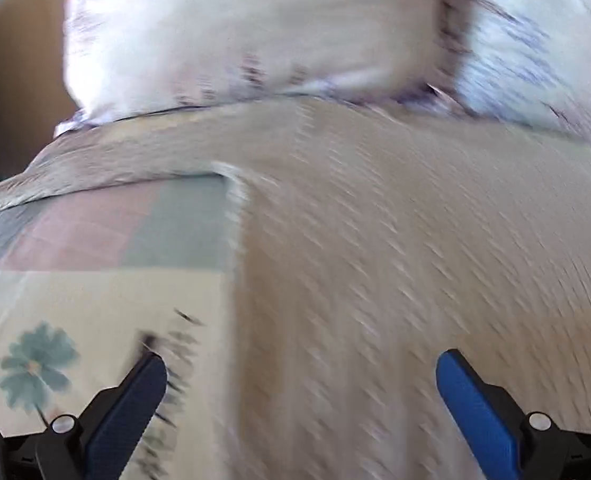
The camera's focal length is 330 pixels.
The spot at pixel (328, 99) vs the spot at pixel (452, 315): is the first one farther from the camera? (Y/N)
Y.
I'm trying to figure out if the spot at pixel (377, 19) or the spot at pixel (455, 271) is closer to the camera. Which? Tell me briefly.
The spot at pixel (455, 271) is nearer the lens.
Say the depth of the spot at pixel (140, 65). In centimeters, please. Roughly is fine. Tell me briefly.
Depth: 35 cm.
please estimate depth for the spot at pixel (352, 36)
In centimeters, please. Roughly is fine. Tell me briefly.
Approximately 34 cm.
